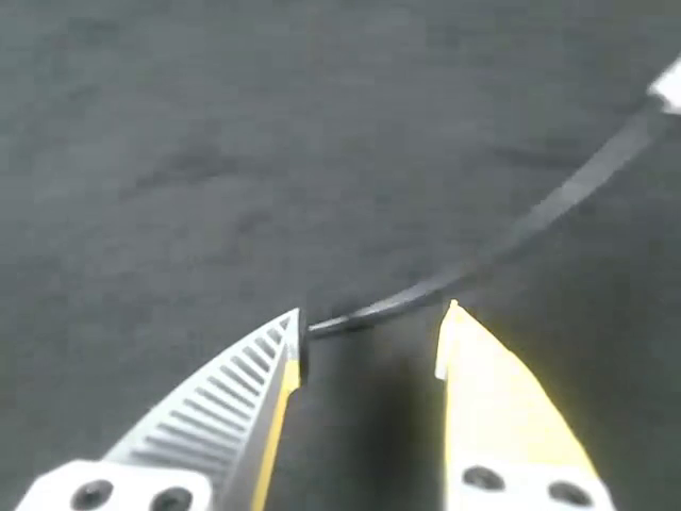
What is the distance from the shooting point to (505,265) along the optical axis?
148 mm

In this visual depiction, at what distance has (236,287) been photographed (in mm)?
150

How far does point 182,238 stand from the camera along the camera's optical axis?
0.488 feet

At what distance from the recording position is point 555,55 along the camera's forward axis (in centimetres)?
14.3

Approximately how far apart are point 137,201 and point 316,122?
59 millimetres

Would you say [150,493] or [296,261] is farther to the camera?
[296,261]

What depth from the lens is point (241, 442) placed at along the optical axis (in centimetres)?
8.4

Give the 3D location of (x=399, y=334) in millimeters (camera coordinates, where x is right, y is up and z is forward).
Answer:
(22, -26, 150)

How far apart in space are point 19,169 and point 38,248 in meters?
0.024

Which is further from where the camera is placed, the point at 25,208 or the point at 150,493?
the point at 25,208

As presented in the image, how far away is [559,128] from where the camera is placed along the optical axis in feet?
0.475

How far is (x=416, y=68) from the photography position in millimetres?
144

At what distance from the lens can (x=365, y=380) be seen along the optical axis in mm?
151

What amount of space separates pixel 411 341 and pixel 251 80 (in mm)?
93

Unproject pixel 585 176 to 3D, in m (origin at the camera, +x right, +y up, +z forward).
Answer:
(0.077, 0.022, 0.146)

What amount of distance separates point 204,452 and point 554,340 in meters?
0.114

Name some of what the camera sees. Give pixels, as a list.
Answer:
- black cable (532,218)
